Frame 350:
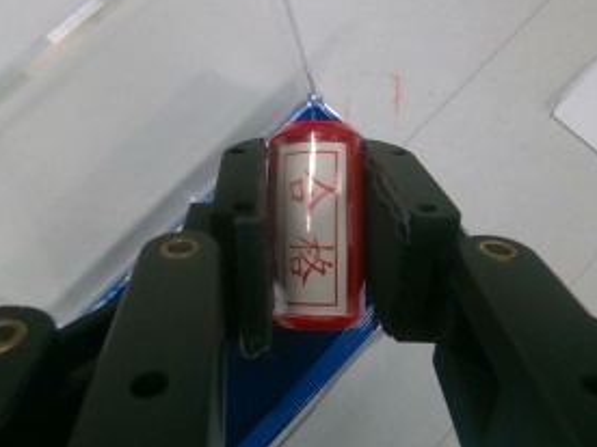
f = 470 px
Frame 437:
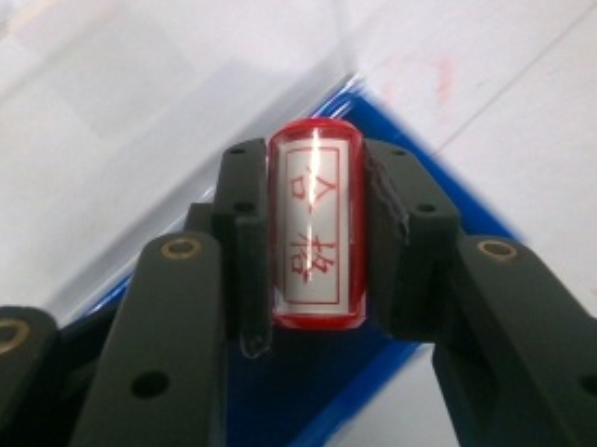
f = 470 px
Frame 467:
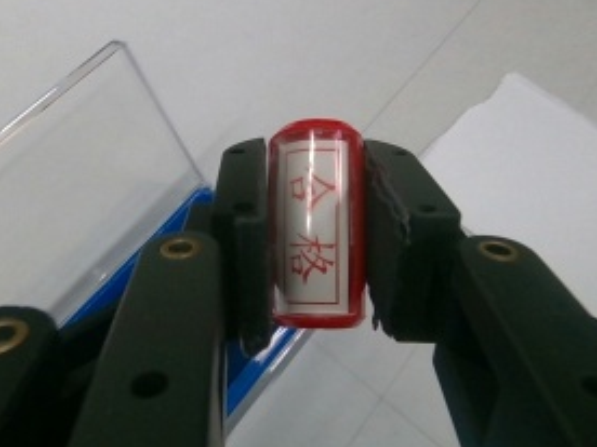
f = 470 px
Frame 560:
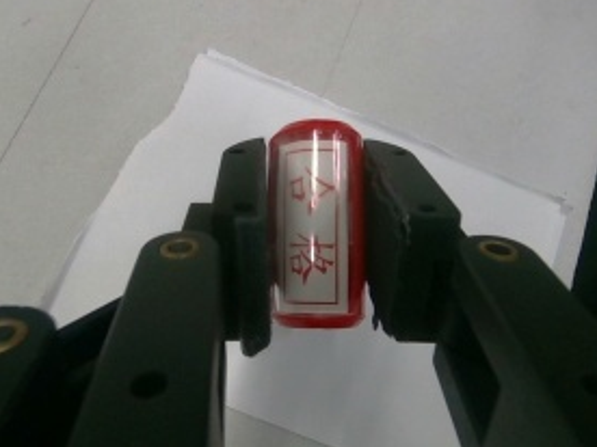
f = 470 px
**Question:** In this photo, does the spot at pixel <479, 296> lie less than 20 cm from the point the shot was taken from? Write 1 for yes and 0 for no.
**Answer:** 1

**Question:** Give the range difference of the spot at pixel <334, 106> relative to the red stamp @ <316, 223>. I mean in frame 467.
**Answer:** ~18.0 cm

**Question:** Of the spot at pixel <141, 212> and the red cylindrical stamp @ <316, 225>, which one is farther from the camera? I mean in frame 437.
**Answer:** The spot at pixel <141, 212>

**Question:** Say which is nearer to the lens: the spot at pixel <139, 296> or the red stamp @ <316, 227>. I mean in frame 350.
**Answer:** The spot at pixel <139, 296>

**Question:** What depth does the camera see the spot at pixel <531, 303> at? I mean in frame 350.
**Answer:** ~6.9 cm

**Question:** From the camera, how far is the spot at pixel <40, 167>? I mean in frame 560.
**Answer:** ~15.3 cm

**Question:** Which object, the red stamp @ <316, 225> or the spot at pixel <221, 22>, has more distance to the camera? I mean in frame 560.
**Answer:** The spot at pixel <221, 22>

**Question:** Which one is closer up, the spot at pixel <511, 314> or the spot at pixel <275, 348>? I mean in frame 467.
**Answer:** The spot at pixel <511, 314>

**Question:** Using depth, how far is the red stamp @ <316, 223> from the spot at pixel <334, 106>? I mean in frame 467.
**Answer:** ~19.4 cm

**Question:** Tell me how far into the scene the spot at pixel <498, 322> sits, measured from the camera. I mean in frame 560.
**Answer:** ~6.6 cm

